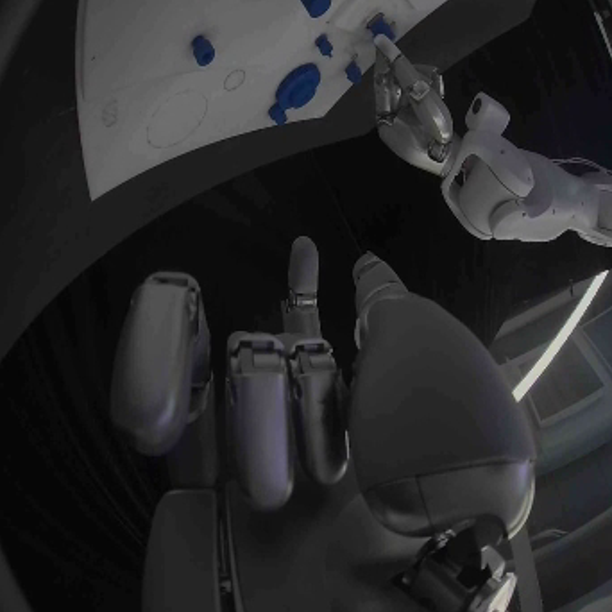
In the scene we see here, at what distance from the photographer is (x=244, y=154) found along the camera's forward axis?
1.164ft

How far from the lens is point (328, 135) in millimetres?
524

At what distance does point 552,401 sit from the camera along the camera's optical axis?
138.9cm

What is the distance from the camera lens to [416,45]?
29.5 centimetres

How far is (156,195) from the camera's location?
10.80 inches

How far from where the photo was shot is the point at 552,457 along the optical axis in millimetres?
1305

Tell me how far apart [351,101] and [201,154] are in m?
0.316

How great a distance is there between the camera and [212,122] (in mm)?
227

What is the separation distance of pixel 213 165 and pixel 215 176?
35 mm

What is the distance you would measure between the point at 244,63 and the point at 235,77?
0.049 ft

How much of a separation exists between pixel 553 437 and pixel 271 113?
9.244ft

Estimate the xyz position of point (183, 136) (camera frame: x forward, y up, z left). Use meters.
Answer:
(0.213, 0.138, 0.132)

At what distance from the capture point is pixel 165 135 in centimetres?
19.1

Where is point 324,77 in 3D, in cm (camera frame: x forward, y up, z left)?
(28.0, 25.7, -1.6)

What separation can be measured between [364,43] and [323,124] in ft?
0.688

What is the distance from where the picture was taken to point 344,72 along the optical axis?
0.291 metres

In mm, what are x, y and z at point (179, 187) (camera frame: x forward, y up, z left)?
(302, 131, 181)
